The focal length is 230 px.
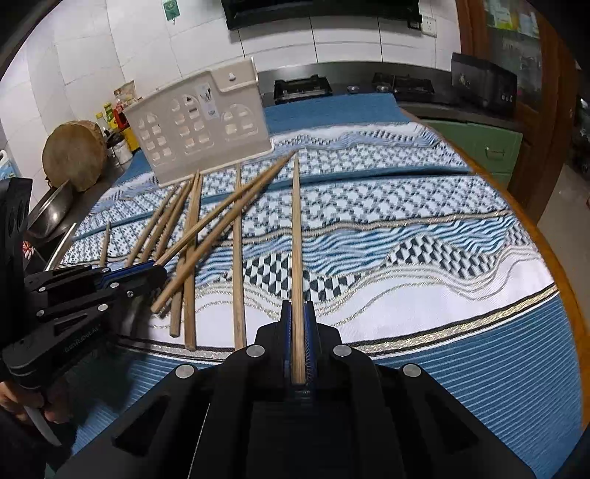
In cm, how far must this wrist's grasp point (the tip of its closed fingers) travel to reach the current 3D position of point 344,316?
3.1

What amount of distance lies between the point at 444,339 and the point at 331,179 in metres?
0.184

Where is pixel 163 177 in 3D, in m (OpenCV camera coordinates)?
(-0.201, -0.114, 0.295)

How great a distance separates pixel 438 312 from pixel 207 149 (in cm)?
31.6

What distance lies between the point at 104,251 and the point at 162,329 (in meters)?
0.173

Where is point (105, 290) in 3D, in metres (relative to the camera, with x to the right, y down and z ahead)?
(-0.126, 0.026, 0.111)

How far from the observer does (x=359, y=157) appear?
0.246 m

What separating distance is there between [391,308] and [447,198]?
0.137 m

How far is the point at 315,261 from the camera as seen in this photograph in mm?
165

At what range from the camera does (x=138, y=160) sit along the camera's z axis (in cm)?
46.0

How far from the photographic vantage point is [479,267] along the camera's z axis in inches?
5.16

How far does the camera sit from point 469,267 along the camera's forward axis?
134 mm

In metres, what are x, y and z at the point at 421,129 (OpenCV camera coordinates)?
(0.205, -0.195, 0.285)

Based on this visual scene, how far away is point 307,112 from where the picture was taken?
0.393 m

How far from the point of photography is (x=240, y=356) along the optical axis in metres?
0.076

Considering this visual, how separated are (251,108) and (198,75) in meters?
0.085

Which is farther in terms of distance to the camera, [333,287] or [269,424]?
[333,287]

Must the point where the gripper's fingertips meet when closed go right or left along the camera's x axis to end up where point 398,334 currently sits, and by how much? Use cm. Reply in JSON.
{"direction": "right", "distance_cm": 6.1}

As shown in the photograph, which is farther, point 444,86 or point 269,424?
point 444,86

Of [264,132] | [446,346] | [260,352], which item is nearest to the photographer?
[260,352]

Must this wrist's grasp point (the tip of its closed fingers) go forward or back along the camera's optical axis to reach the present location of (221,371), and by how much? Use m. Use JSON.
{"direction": "back", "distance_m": 0.061}

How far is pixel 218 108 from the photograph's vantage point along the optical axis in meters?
0.234

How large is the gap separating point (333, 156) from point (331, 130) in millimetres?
101

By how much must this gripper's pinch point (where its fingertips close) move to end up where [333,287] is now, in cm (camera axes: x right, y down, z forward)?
(2.5, -1.2, 1.9)

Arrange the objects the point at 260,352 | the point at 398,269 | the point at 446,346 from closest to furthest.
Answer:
the point at 260,352 < the point at 446,346 < the point at 398,269

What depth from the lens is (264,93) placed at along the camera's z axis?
0.881 m
